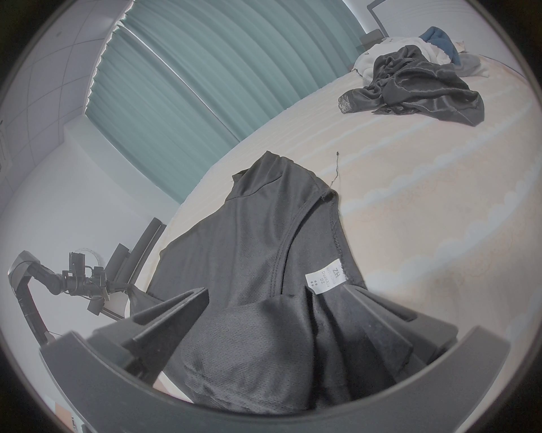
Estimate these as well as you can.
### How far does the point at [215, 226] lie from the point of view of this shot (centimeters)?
roughly 29.8 cm

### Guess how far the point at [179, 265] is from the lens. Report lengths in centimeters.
roughly 29.5 cm

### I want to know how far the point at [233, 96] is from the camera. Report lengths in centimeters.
roughly 118.6 cm

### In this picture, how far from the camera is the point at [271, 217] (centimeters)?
roughly 19.2 cm

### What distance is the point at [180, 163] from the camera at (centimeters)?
roughly 180.0 cm

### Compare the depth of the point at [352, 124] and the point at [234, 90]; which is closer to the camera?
the point at [352, 124]

